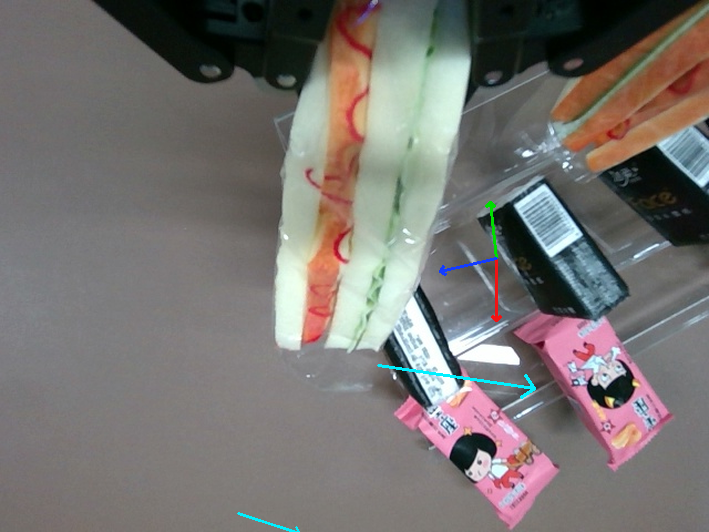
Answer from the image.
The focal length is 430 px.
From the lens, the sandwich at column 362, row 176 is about 0.13 m away.
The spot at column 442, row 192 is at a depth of 0.13 m.
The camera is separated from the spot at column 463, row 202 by 0.22 m.
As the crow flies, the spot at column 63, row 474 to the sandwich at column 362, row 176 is 0.37 m.
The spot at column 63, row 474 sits 0.34 m from the camera.
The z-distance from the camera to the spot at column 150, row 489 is 0.34 m.
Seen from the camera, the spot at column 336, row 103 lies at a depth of 0.11 m.
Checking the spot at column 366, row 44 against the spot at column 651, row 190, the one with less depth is the spot at column 366, row 44.
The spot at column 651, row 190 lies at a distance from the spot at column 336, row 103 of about 0.21 m.
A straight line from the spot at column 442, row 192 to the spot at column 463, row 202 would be 0.09 m long.
